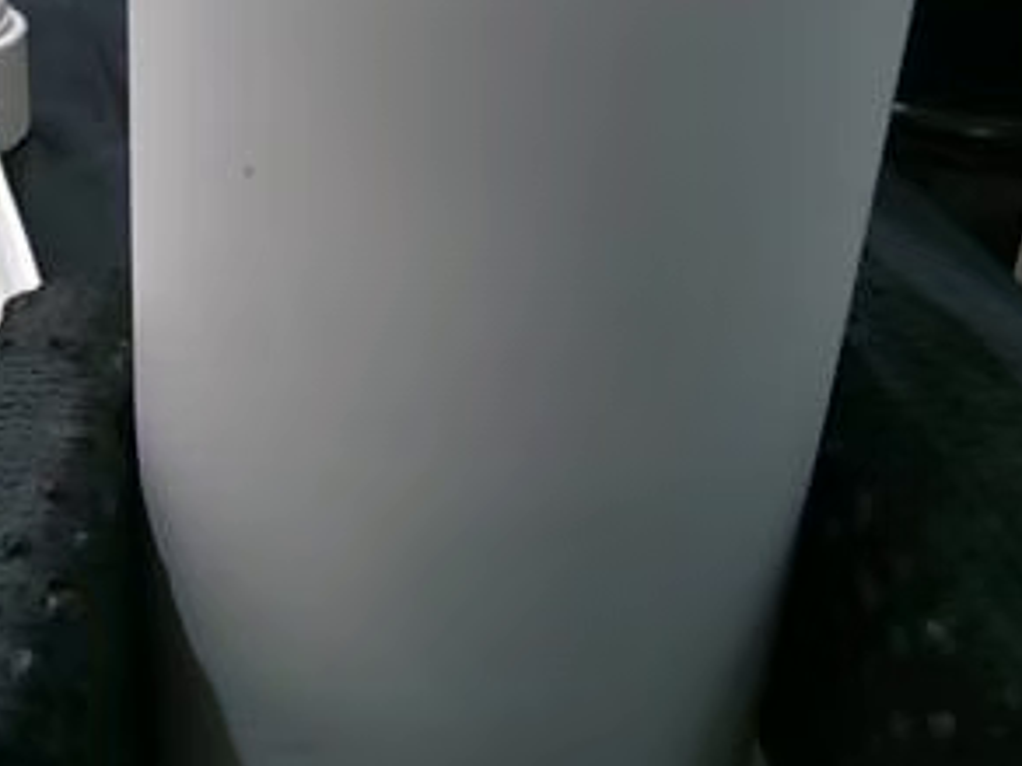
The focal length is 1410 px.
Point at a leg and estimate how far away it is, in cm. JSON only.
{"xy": [523, 43], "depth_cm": 5.8}
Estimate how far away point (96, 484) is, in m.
0.069
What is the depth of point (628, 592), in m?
0.066
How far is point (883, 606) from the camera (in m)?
0.065
